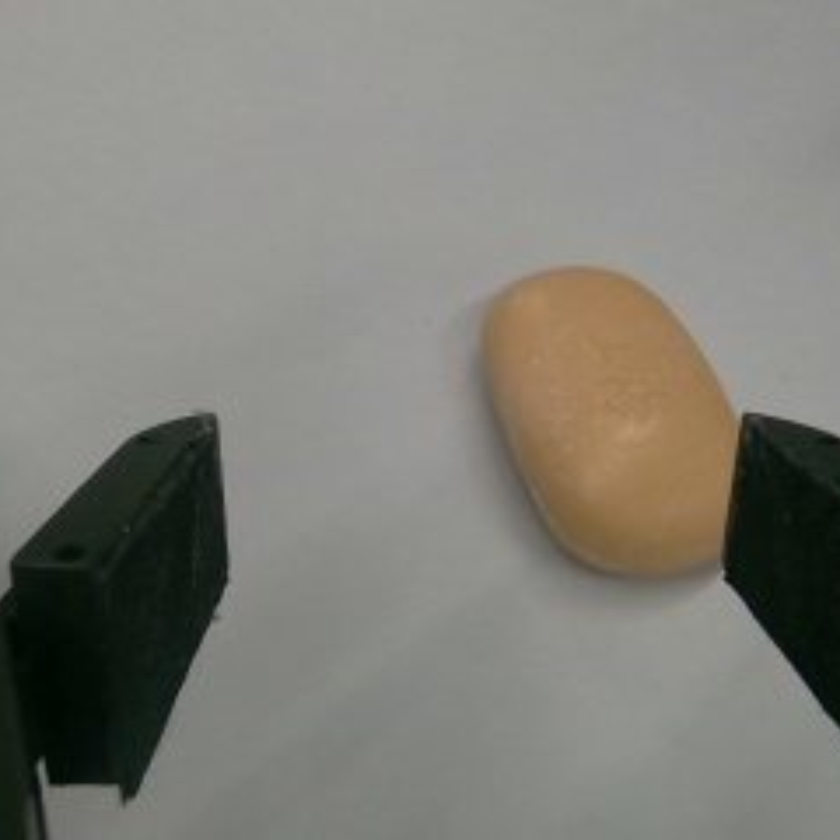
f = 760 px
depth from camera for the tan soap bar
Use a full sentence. The tan soap bar lies at roughly 18.5 centimeters from the camera.
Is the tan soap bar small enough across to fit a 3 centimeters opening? No.
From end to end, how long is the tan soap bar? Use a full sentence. The estimated length of the tan soap bar is 8.6 centimeters.
